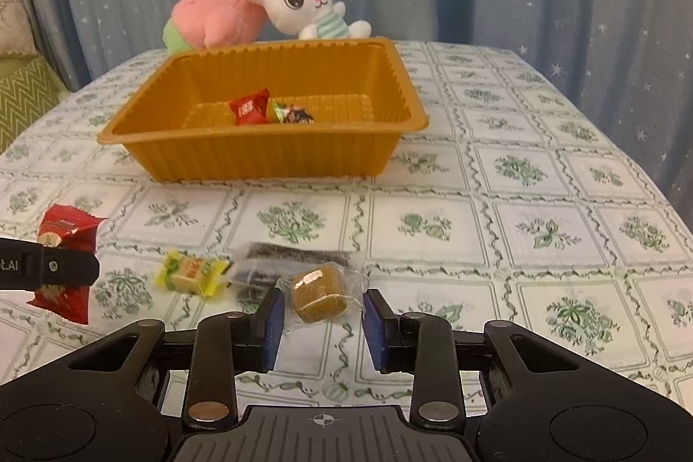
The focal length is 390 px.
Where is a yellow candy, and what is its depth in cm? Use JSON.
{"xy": [191, 272], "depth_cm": 24.1}
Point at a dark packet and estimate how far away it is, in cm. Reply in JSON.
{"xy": [293, 256], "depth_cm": 23.7}
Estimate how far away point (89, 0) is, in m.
1.028
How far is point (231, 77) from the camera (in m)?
0.453
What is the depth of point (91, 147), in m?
0.414
